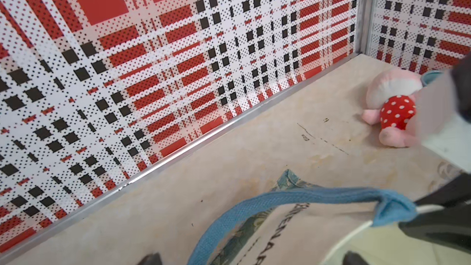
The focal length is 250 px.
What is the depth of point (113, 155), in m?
0.572
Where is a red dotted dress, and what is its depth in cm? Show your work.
Pixel: (397, 111)
Edge pixels: (397, 128), (398, 95)
Size in pixels = √((398 - 397)² + (128 - 95)²) = 33 px
Actual size ≈ 6.5 cm
Distance = focal length · actual size / size in pixels = 250 · 6.5 / 33 = 49.2 cm
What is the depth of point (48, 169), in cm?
50.5
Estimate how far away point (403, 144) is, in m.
0.492
